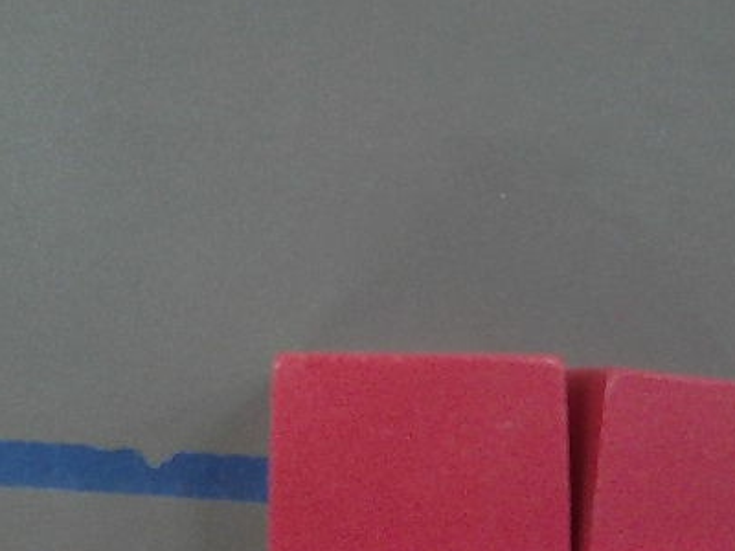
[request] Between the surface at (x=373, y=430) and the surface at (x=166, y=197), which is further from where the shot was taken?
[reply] the surface at (x=166, y=197)
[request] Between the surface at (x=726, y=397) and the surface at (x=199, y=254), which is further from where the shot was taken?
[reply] the surface at (x=199, y=254)
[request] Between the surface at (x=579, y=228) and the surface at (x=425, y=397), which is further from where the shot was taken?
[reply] the surface at (x=579, y=228)
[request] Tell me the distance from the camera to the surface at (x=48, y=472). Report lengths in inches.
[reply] about 7.4 in
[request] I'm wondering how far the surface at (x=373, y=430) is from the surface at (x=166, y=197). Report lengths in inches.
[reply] about 3.3 in
